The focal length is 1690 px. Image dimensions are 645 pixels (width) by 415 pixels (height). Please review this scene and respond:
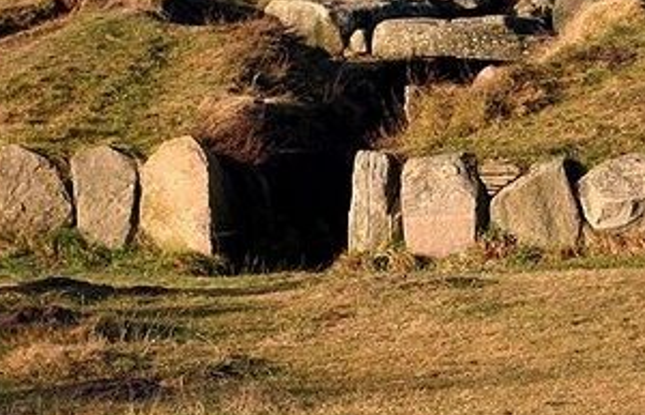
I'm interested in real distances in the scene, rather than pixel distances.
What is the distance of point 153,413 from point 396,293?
22.3 ft

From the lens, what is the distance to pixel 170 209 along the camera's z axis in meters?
27.5

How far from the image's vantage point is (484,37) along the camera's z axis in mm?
35360

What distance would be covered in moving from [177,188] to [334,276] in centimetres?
478

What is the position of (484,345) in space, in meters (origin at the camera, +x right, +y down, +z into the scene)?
(1.65, 1.40, 17.12)

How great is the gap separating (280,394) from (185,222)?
12.4 m

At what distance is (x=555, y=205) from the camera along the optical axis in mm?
25774

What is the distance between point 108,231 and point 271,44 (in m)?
7.69

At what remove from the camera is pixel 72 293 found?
838 inches

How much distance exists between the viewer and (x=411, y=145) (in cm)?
2906

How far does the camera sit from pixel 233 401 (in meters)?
14.5

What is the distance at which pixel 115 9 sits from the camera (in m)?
38.1

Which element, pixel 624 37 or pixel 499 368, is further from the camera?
pixel 624 37

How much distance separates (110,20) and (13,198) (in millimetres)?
8976

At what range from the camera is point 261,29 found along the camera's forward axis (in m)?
34.8

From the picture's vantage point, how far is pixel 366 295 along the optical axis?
20.4 m

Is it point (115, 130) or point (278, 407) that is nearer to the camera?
point (278, 407)

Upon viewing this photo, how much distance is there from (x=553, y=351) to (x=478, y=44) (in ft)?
63.5

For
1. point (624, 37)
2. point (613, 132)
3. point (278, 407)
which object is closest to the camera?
point (278, 407)

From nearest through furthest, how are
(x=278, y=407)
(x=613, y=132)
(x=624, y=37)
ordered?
(x=278, y=407), (x=613, y=132), (x=624, y=37)

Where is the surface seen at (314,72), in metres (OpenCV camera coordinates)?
(-0.15, -2.69, 33.50)

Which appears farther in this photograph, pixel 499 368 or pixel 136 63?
pixel 136 63

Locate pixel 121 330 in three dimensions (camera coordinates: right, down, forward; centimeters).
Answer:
(-213, 130, 1799)
